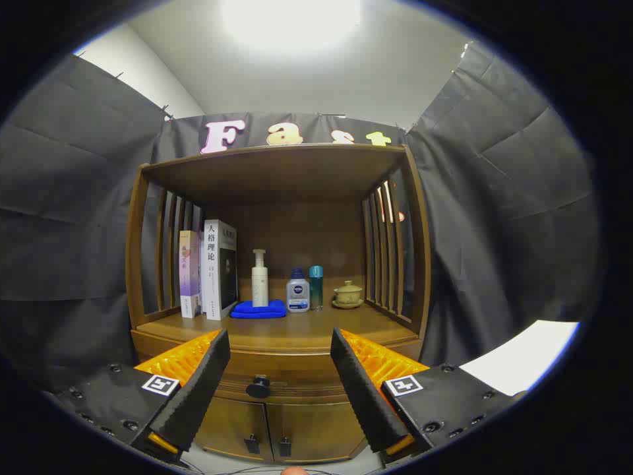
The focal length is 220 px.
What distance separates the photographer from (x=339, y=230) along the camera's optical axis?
69.9 cm

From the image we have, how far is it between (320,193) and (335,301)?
14.32 inches

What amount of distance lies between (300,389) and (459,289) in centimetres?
93.5

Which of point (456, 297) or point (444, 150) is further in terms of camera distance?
point (444, 150)

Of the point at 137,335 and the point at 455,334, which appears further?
the point at 455,334

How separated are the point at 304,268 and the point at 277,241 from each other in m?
0.13

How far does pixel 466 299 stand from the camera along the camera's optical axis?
816 millimetres

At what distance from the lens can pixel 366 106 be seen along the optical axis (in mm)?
2344

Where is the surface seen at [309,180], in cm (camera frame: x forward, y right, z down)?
(52.2, -1.4, -16.3)

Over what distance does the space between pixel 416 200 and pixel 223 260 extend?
0.45 metres

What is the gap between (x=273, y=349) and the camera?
11.89 inches

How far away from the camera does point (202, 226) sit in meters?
0.62

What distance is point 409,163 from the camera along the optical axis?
0.37 m

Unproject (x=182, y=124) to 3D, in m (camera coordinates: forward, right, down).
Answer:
(1.177, -0.952, -1.004)

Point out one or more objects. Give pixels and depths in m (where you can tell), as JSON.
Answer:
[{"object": "bright ceiling light", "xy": [291, 20]}, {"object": "saucer", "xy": [349, 305], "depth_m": 0.567}, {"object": "counter", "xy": [294, 330], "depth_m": 0.402}, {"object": "drawer", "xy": [287, 369], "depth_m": 0.288}, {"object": "wooden cabinet", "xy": [142, 277]}, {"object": "folded blue cloth", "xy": [252, 312], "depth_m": 0.473}]

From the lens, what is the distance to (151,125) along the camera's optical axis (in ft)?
3.21

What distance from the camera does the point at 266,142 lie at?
1363mm

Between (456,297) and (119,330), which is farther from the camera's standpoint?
(456,297)
